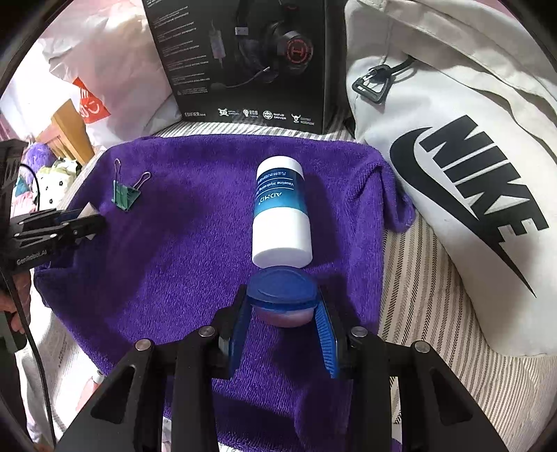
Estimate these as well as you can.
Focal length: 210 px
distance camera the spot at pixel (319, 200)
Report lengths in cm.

16.0

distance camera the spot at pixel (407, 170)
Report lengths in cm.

13.2

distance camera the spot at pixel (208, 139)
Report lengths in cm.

17.1

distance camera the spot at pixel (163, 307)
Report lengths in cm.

13.1

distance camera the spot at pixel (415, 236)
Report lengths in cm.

14.8

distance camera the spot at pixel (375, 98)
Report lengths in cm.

13.1

